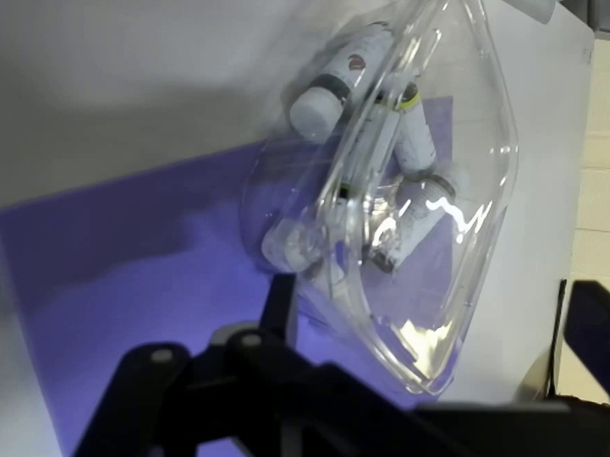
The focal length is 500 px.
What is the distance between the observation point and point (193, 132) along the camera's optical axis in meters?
0.21

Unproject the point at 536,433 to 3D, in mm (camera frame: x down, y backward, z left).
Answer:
(37, -87, -41)

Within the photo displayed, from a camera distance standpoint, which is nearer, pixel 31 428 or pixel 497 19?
pixel 31 428

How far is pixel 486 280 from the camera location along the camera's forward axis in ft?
1.79

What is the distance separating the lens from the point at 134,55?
18.7cm

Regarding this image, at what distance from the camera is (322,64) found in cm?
27.1

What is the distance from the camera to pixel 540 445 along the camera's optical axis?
0.276ft

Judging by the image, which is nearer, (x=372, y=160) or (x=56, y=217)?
(x=56, y=217)

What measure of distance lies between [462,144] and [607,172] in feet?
13.77

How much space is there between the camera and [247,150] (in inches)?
9.26

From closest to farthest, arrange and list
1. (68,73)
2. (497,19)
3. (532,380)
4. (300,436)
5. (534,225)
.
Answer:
(300,436)
(68,73)
(497,19)
(534,225)
(532,380)

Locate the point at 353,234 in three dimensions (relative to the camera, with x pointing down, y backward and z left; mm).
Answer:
(3, -260, -25)

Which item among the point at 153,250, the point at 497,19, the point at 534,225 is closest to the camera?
the point at 153,250

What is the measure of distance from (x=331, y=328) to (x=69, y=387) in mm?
141

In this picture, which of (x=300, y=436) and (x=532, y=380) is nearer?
(x=300, y=436)

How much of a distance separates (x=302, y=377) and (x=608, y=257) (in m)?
4.67

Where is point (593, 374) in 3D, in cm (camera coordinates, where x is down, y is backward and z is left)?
(4.2, -13.8, -8.2)

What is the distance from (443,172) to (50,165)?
0.22 metres

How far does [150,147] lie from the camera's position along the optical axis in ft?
0.64

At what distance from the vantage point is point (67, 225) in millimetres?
175

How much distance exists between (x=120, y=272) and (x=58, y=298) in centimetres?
2.3

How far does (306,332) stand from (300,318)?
11mm

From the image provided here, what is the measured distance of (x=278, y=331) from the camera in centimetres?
12.5
